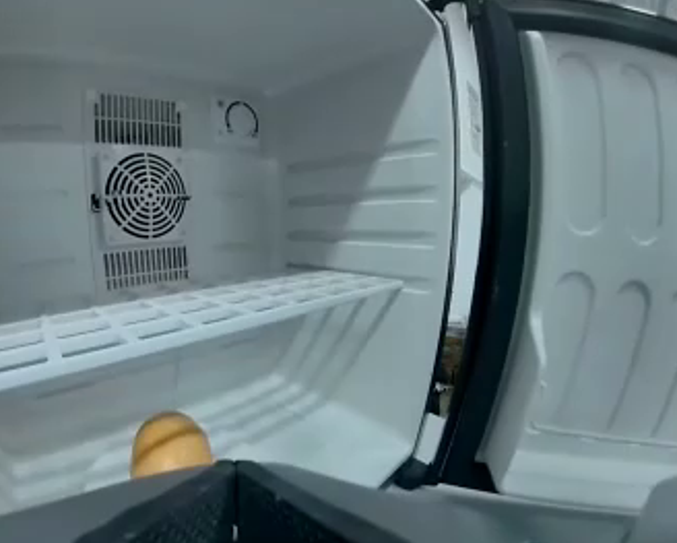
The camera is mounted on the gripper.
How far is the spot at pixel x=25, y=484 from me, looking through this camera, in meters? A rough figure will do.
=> Maybe 0.14 meters.
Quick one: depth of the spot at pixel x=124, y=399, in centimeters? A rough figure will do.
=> That's 25 centimeters.
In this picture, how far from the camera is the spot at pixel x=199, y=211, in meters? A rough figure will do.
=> I'd say 0.30 meters.
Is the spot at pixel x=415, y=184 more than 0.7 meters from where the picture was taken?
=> no
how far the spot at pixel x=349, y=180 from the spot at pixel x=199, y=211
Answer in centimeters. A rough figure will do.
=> The distance is about 16 centimeters.
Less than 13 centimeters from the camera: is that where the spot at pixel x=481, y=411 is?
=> no
